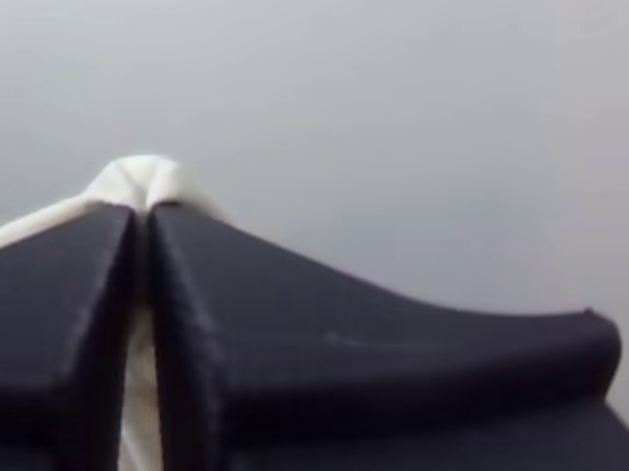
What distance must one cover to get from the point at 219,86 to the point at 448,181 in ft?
0.722

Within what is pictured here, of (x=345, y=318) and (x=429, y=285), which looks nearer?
(x=345, y=318)

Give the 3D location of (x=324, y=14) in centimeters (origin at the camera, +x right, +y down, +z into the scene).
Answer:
(1.1, -18.0, 53.2)

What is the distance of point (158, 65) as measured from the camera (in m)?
0.579

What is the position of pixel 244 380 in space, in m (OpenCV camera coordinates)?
(-0.004, 0.010, 0.043)

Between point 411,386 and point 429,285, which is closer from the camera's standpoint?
point 411,386

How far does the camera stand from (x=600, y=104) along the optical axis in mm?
521

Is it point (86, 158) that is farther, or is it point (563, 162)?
point (86, 158)

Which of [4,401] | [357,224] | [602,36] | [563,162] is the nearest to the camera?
[4,401]

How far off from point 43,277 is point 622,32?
53.7cm

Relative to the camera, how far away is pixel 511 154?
0.555 m

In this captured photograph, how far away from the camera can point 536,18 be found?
50.3cm

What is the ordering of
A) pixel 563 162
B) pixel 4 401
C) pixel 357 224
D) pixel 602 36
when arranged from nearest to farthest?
pixel 4 401, pixel 602 36, pixel 563 162, pixel 357 224

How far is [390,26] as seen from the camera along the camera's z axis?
0.526 metres

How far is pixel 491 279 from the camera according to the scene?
610 mm

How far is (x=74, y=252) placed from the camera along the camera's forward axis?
73 mm

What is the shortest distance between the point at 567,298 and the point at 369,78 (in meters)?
0.283

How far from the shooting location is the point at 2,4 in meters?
0.582

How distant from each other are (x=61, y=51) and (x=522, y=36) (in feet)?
1.395

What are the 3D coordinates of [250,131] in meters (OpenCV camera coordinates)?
(-0.057, -0.093, 0.590)

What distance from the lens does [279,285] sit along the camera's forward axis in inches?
2.59

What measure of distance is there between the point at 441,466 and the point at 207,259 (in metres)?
0.038
